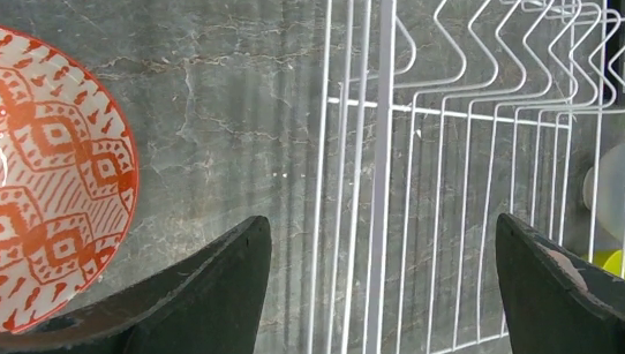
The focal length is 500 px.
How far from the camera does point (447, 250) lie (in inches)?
16.74

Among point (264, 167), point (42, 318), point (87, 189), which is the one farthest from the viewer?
point (264, 167)

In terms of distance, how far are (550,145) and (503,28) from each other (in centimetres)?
14.0

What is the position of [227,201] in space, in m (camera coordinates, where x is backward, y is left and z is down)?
(-0.321, 0.051, 0.015)

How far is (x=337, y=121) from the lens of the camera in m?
0.36

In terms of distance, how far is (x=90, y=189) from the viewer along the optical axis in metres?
0.24

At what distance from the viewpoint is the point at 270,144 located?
1.091 feet

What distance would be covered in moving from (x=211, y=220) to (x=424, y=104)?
0.634 ft

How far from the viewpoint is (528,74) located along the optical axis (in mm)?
469

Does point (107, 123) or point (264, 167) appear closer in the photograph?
point (107, 123)

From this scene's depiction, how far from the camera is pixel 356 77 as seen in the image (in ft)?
1.19

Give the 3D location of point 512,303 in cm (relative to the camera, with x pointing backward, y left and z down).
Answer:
(-12.1, -5.1, 3.2)

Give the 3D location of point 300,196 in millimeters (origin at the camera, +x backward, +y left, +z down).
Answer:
(-347, 7, 13)

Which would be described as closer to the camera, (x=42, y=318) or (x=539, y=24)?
(x=42, y=318)

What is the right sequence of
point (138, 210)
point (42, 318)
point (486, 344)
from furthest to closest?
point (486, 344), point (138, 210), point (42, 318)

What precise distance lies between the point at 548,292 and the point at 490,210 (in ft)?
1.24

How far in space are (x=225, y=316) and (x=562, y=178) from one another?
49.4 centimetres

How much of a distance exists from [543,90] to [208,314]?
0.47 metres

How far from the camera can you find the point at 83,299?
0.28 m

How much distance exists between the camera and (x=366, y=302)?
1.260 ft

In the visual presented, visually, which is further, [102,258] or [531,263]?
[102,258]

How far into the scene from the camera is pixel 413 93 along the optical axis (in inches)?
15.43

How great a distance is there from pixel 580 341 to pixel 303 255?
0.28 m
